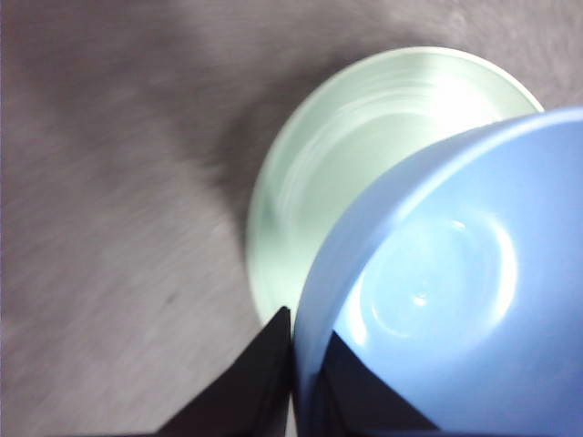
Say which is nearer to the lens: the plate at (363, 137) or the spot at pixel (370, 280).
The spot at pixel (370, 280)
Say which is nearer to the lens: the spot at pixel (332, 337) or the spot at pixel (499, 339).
The spot at pixel (332, 337)
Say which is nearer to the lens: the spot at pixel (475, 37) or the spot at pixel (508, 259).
The spot at pixel (508, 259)
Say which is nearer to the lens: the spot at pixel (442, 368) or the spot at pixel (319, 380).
The spot at pixel (319, 380)
